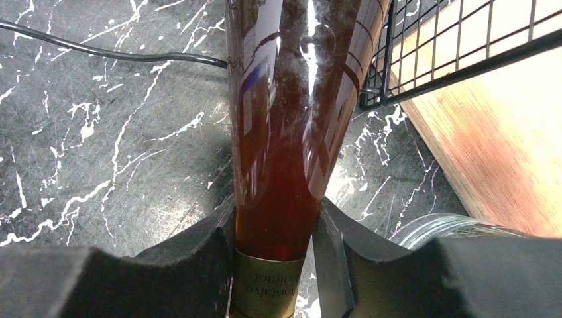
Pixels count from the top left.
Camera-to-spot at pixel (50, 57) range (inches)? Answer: 5.7
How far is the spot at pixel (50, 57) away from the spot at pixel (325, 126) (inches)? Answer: 5.8
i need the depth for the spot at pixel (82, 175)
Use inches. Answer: 5.9
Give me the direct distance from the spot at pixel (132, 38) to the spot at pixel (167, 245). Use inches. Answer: 4.8
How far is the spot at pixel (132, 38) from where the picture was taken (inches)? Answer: 5.9
